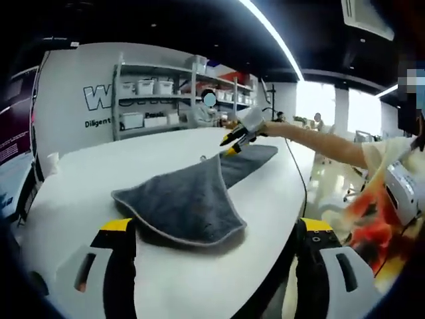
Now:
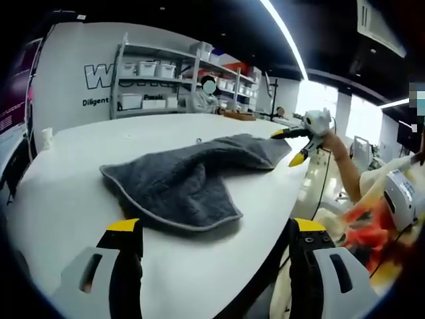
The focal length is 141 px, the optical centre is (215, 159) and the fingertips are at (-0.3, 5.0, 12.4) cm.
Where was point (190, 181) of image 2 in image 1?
[197, 198]
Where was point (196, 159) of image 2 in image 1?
[201, 177]
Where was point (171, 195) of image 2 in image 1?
[180, 213]
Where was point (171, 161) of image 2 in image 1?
[178, 181]
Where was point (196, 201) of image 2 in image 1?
[203, 217]
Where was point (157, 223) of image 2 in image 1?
[171, 242]
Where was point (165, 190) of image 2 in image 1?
[174, 210]
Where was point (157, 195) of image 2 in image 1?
[168, 215]
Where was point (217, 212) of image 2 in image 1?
[224, 225]
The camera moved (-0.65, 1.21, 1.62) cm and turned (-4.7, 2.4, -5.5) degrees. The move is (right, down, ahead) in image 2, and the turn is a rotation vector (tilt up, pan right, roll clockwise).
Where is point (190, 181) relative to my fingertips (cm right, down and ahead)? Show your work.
In image 1: (197, 198)
Lens distortion: small
With the camera's turn undone = (197, 198) rotated by (4.7, -2.4, 5.5) degrees = (188, 184)
Shift in y = 184 − 181 = 3 px, too small to triangulate
Depth ≈ 23.6 cm
Right of the camera = (x − centre x) × depth ÷ focal length = (190 − 215) × 23.6 ÷ 141 = -4.2 cm
Down from the camera = (y − centre y) × depth ÷ focal length = (181 − 159) × 23.6 ÷ 141 = 3.7 cm
Offset = (right, down, depth) − fingertips = (-4.2, 3.7, 23.6) − (-0.3, 5.0, 12.4) = (-3.9, -1.3, 11.2) cm
Would closing now pinch that exact spot? no
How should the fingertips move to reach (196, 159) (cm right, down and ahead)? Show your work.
In image 1: (201, 177)
Lens distortion: small
With the camera's turn undone = (201, 177) rotated by (4.7, -2.4, 5.5) degrees = (194, 164)
Shift in y = 164 − 159 = 5 px, too small to triangulate
Depth ≈ 25.7 cm
Right of the camera = (x − centre x) × depth ÷ focal length = (196 − 215) × 25.7 ÷ 141 = -3.5 cm
Down from the camera = (y − centre y) × depth ÷ focal length = (159 − 159) × 25.7 ÷ 141 = 0.0 cm
Offset = (right, down, depth) − fingertips = (-3.5, 0.0, 25.7) − (-0.3, 5.0, 12.4) = (-3.2, -5.0, 13.3) cm
Would closing now pinch that exact spot? no
